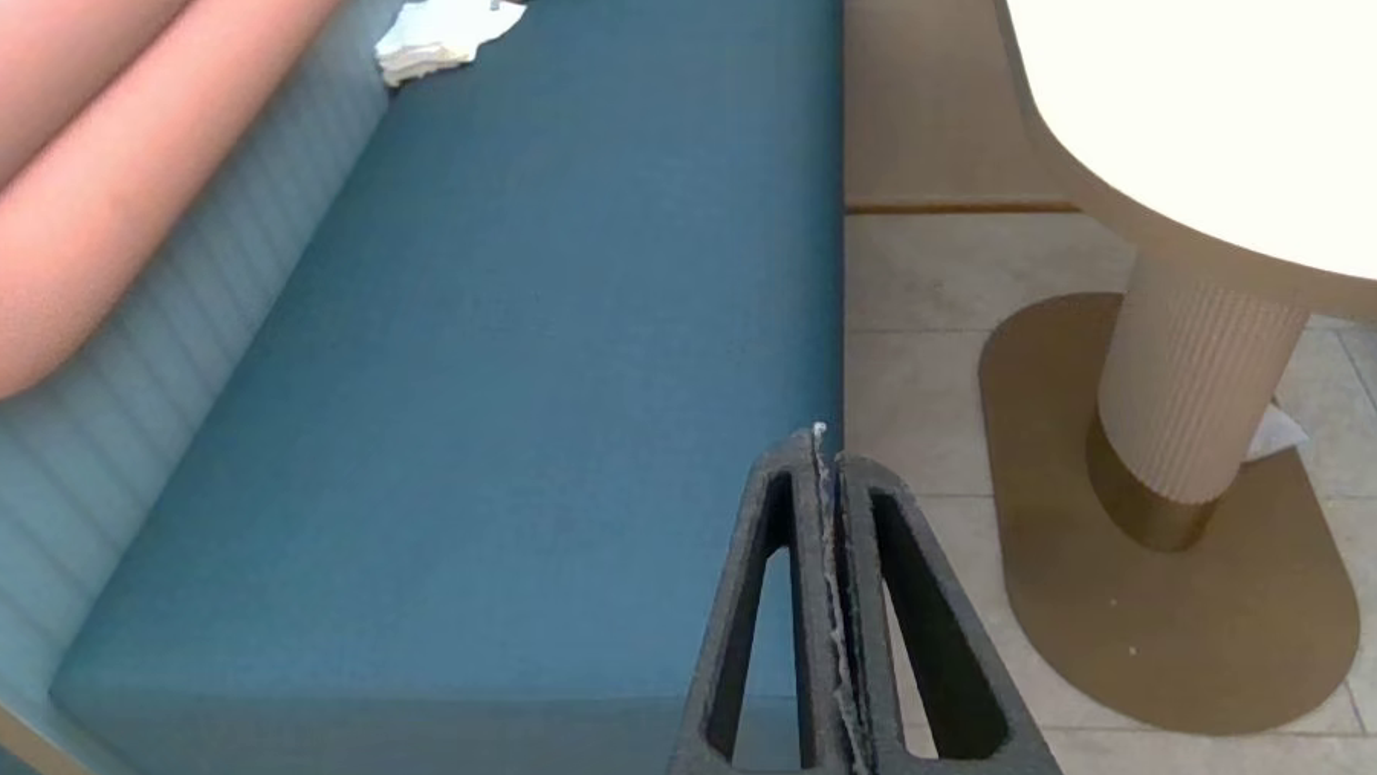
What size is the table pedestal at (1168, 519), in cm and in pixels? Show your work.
Physical size ~ 48.4 cm
Endpoints: (1129, 292), (1205, 733)
Size in the image = sqrt((1205 - 1129)**2 + (733 - 292)**2) = 448 px
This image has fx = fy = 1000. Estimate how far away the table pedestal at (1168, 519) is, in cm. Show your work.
Distance from the camera = focal length * physical size / size in the image = 1000 * 48.4 / 448 = 108.0 cm
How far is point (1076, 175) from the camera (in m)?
0.427
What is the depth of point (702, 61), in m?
1.080
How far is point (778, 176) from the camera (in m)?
0.920
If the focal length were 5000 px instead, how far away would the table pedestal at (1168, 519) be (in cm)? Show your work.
Distance from the camera = focal length * physical size / size in the image = 5000 * 48.4 / 448 = 540.2 cm
